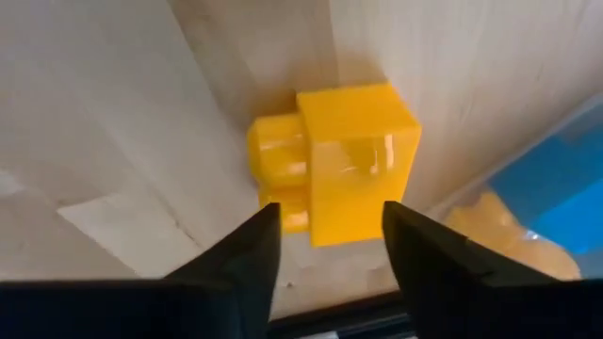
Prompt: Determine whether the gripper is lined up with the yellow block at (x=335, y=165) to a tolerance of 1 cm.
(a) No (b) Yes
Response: a

